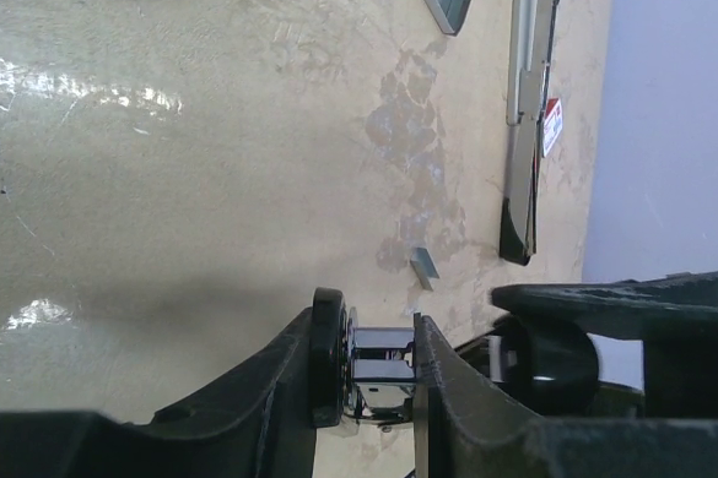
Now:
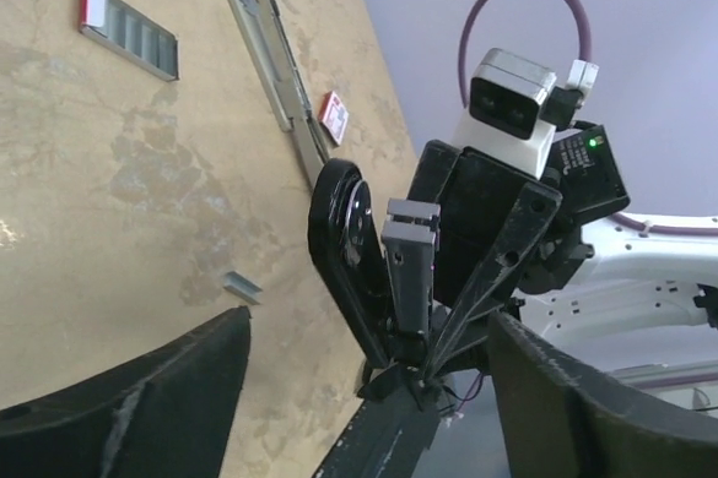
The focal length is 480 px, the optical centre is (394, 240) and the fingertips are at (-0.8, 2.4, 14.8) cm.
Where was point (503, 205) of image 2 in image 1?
out of view
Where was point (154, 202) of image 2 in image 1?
[391, 151]
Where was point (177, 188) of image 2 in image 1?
[413, 144]
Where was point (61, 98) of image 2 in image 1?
[364, 16]
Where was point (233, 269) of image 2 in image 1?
[424, 245]
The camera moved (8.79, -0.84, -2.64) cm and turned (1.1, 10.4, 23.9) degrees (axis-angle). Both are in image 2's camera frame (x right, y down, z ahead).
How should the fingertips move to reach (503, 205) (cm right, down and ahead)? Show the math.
Match in image 1: out of view, so can't triangulate
Depth: about 28.8 cm
Right of the camera = (x - centre x) * depth / focal length = (503 - 394) * 28.8 / 480 = 6.5 cm
Down from the camera = (y - centre y) * depth / focal length = (205 - 240) * 28.8 / 480 = -2.1 cm
From the fingertips = (right, down, depth) - fingertips = (6.5, -2.1, 28.8) - (-0.8, 2.4, 14.8) = (7.3, -4.5, 14.0) cm
Between the fingers? no
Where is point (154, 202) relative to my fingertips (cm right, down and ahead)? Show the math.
Match in image 1: (391, 151)
Lens distortion: small
Corrected for the turn = (391, 151) rotated by (-1.1, -10.4, -23.9) degrees = (270, 185)
Shift in x = 270 - 154 = 116 px
Pixels from centre = 270 - 394 = -124 px
Depth = (focal length * move right - pixels from centre * move ahead) / shift = (480 * 8.79 - (-124) * (-2.64)) / 116 = (4219.2 - 327.36) / 116 = 3891.84 / 116 = 33.6 cm
Right of the camera: about -17.0 cm
Down from the camera: about -2.7 cm
From the fingertips = (right, down, depth) - fingertips = (-17.0, -2.7, 33.6) - (-0.8, 2.4, 14.8) = (-16.2, -5.1, 18.8) cm
Between the fingers? no
